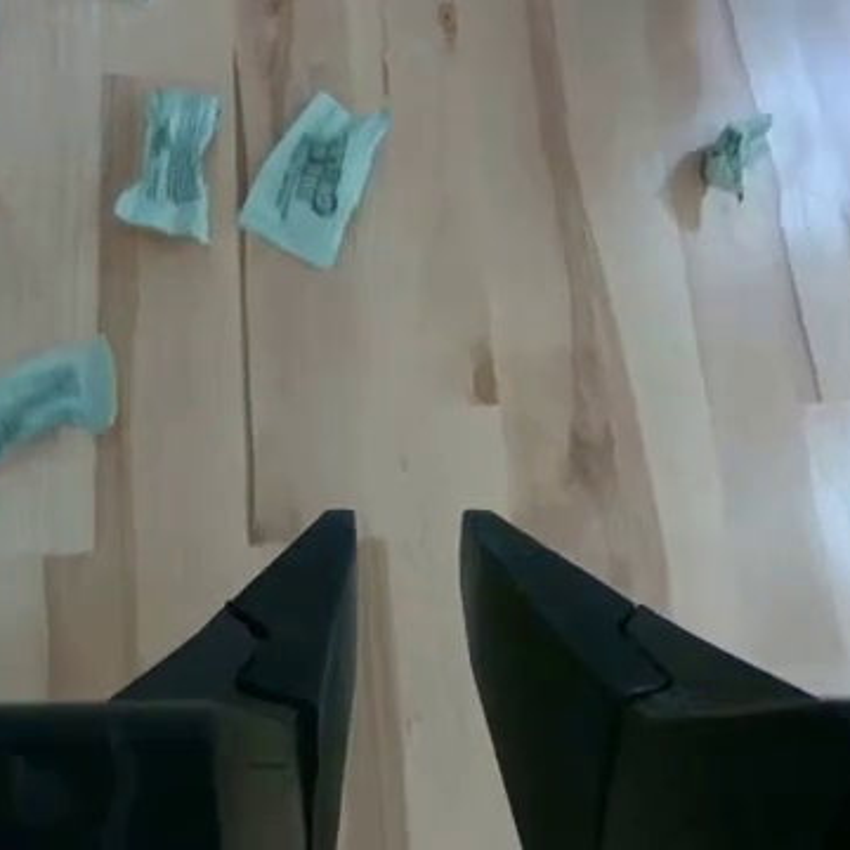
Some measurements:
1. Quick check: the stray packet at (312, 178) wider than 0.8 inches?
yep
